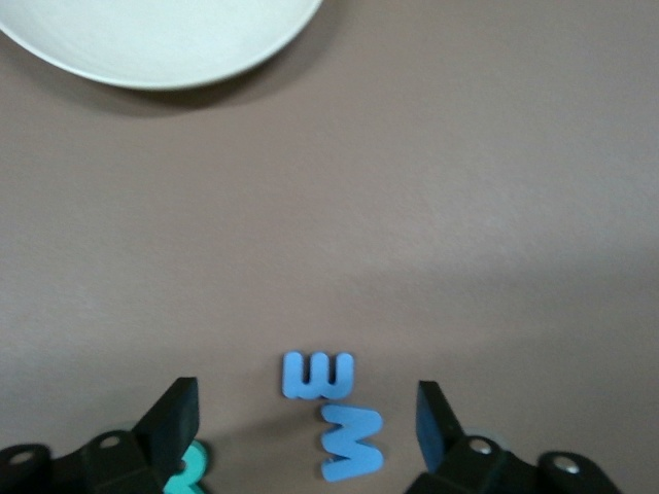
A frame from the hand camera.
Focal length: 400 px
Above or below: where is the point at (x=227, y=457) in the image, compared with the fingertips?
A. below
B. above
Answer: A
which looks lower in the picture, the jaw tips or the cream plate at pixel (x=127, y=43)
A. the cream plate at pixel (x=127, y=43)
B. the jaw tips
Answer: B
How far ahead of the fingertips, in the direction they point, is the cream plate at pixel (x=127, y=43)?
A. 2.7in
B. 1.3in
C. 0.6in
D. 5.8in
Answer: A
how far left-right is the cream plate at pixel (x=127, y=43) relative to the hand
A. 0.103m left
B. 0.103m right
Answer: A
